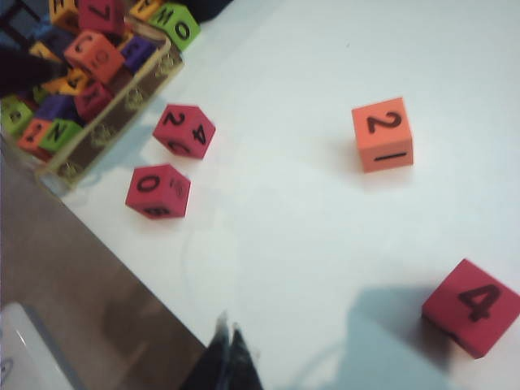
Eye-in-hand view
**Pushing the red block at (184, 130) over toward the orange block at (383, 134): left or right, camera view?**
right

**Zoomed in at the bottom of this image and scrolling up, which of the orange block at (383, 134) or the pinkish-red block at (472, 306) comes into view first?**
the pinkish-red block

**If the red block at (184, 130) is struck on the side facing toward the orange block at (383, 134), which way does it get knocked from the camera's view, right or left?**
left

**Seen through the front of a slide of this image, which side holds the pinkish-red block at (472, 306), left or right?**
right

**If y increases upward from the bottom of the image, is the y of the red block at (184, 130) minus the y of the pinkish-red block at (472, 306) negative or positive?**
positive

